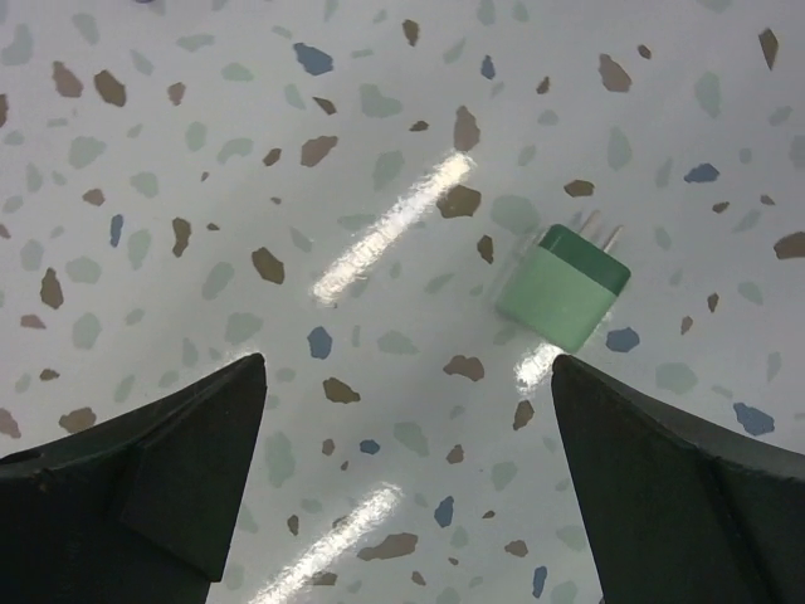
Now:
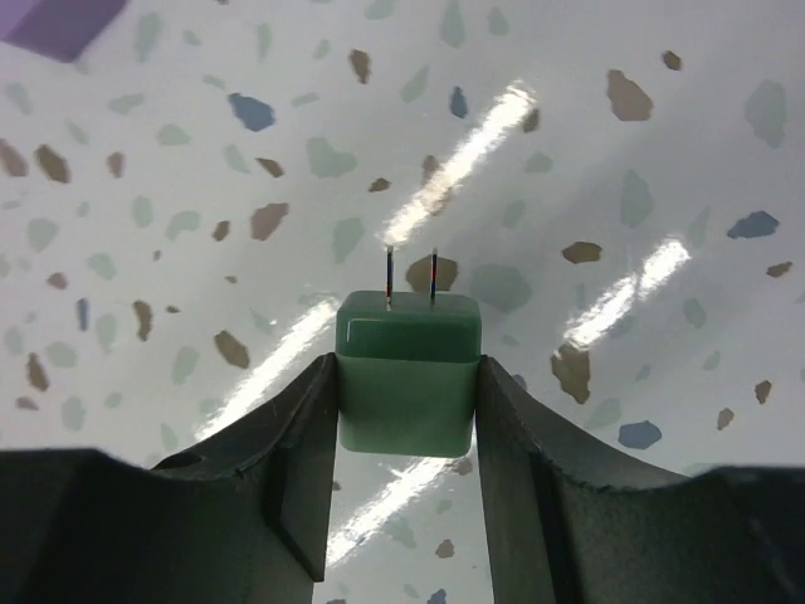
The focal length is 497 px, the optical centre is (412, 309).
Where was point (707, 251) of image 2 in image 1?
[670, 190]
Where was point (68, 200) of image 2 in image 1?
[120, 122]
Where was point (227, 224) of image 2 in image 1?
[278, 151]
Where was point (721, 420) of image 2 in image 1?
[683, 326]
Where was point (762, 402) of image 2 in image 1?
[712, 311]
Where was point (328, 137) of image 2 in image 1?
[379, 85]
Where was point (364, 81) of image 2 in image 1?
[413, 44]
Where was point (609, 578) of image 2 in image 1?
on the gripper
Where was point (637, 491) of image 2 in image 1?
on the gripper
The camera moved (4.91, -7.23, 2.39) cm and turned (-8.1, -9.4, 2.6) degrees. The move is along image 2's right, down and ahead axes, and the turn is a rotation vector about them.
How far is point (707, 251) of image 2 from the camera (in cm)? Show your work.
In image 1: (670, 190)
Lens distortion: small
Corrected for the turn = (670, 190) rotated by (8.1, 9.4, -2.6) degrees = (793, 78)
Disparity in y = 78 - 251 = -173 px
Pixels from centre = 78 - 309 = -231 px
Depth = (focal length · move down - pixels from centre · move ahead) / disparity = (497 · (-7.23) - (-231) · 2.39) / (-173) = (-3593.31 - (-552.09)) / (-173) = -3041.22 / (-173) = 17.6 cm
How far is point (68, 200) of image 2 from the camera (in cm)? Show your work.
In image 1: (120, 122)
Lens distortion: small
Corrected for the turn = (120, 122) rotated by (8.1, 9.4, -2.6) degrees = (198, 68)
Disparity in y = 68 - 200 = -132 px
Pixels from centre = 68 - 309 = -241 px
Depth = (focal length · move down - pixels from centre · move ahead) / disparity = (497 · (-7.23) - (-241) · 2.39) / (-132) = (-3593.31 - (-575.99)) / (-132) = -3017.32 / (-132) = 22.9 cm
